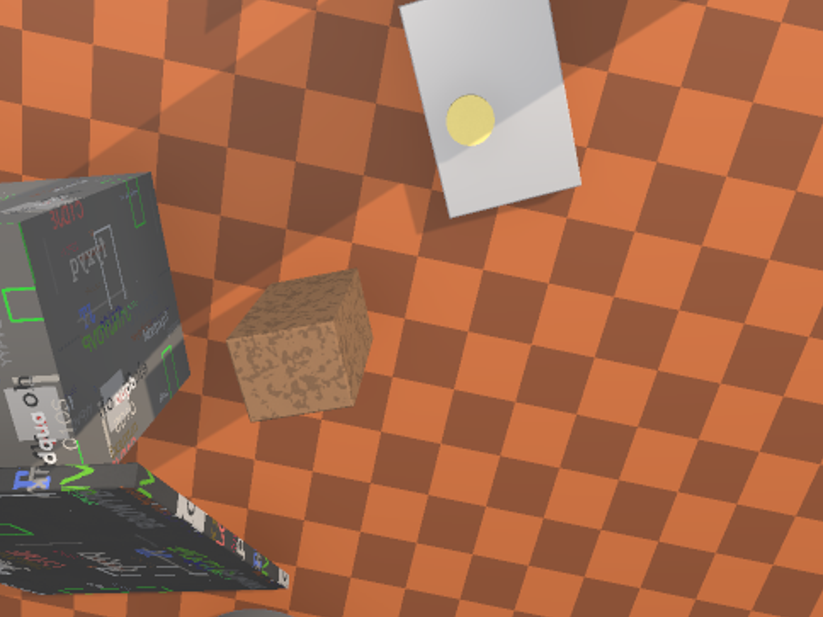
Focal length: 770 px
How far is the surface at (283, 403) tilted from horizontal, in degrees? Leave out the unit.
0
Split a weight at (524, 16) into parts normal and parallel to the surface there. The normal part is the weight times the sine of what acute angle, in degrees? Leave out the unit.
90
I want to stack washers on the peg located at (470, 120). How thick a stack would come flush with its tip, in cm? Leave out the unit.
0.8
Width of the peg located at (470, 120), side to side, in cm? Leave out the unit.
1.7
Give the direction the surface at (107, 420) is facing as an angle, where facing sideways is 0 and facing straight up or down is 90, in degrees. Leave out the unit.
0
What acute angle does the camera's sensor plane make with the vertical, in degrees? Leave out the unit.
72
